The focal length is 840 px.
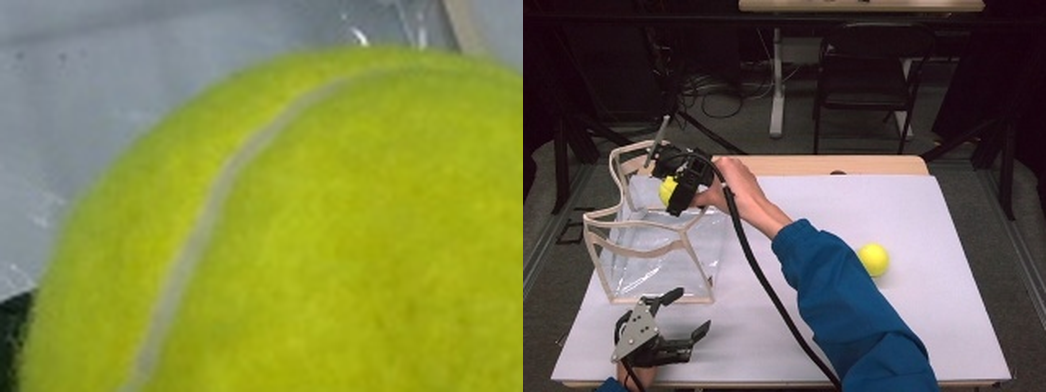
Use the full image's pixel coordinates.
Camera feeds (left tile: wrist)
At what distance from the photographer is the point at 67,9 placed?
0.325 m

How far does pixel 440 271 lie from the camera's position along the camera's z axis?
0.059 m

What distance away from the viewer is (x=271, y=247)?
0.201 ft

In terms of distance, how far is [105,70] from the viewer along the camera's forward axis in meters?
0.321

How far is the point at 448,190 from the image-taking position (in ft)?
0.204

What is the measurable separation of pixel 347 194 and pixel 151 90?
0.265m

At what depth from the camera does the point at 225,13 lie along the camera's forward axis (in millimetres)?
334

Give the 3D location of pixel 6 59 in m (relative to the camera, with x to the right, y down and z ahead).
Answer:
(-0.094, -0.049, 0.318)

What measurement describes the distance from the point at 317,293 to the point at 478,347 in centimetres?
1.2

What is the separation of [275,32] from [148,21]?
4.9cm

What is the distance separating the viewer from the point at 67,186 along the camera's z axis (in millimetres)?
304

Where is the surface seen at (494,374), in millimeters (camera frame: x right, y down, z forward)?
(16, 12, 57)

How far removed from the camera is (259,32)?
0.333m

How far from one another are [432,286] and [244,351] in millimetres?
14

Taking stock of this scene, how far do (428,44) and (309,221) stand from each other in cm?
28.9

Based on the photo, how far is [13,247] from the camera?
0.968 feet

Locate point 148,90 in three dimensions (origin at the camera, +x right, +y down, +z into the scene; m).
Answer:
(-0.042, -0.039, 0.320)
